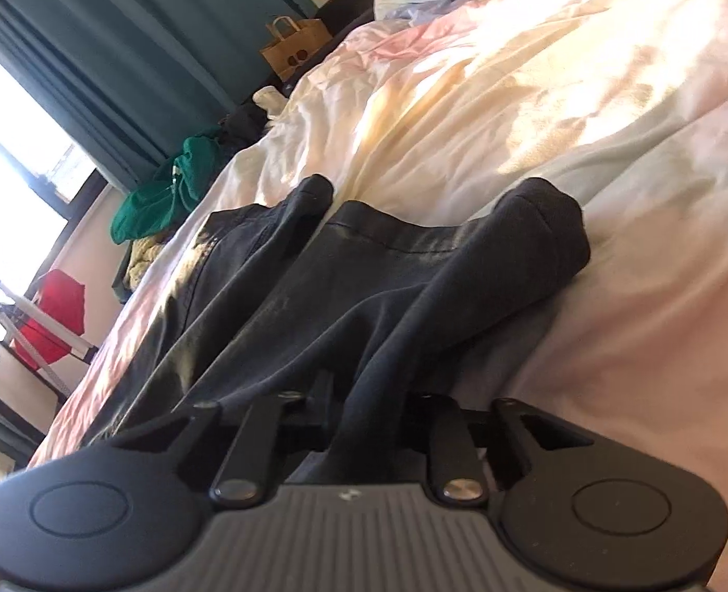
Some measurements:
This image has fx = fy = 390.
the paper bag seen at (292, 45) farther than the spot at (360, 224) by (centimetres) ... 106.1
more distant of the spot at (248, 288) / the spot at (342, 153) ... spot at (342, 153)
depth margin the spot at (117, 76) over the spot at (585, 53) (centimetres) ... 94.6
